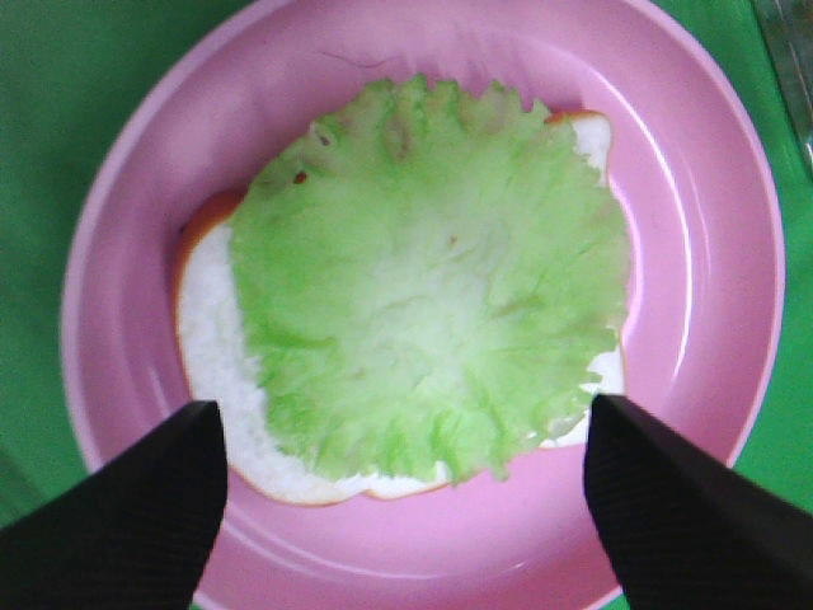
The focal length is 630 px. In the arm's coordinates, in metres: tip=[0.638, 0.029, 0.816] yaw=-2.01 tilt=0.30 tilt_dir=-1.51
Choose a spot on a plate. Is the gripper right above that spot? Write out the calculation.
Plate: pixel (487, 543)
Going straight down, the gripper lands at: (351, 354)
Error right in the image ≈ 0.053 m
Error up in the image ≈ -0.081 m
Image right, in the arm's axes = (cos(yaw), sin(yaw)) = (cos(-2.01), sin(-2.01)) = (-0.425, -0.905)
Image up, in the arm's axes = (-sin(yaw), cos(yaw)) = (0.905, -0.425)
Move = error right × image right + error up × image up = 0.053 × (-0.425, -0.905) + (-0.081) × (0.905, -0.425) = (-0.096, -0.014) m
Goal = tip + move = (0.638, 0.029) + (-0.096, -0.014) = (0.542, 0.015) m
Length of the move = √((-0.096)² + (-0.014)²) = 0.097 m
Lined up (within 0.02 m)? 0.097 ≥ 0.02, so no
